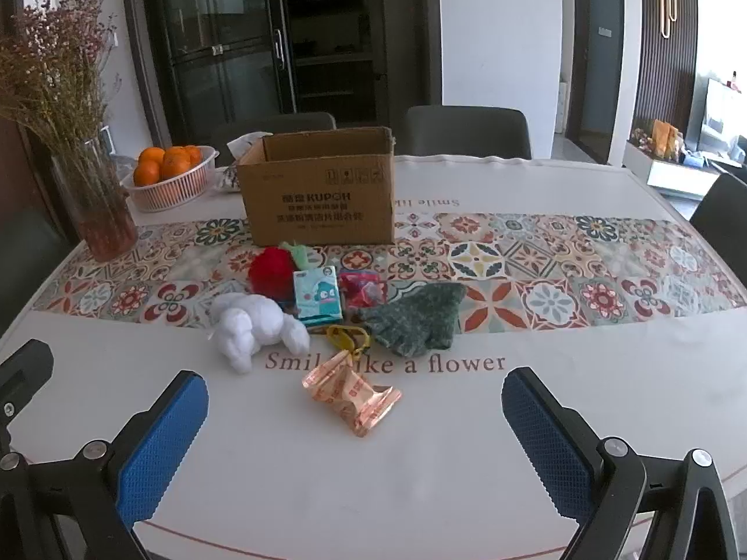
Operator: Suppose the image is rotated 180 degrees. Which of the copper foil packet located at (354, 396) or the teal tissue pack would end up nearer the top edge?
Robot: the copper foil packet
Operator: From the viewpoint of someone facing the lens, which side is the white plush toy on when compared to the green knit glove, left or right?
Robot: right
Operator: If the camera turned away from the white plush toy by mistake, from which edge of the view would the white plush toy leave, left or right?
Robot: left
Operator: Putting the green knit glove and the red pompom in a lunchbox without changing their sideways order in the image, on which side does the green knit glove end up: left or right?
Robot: right
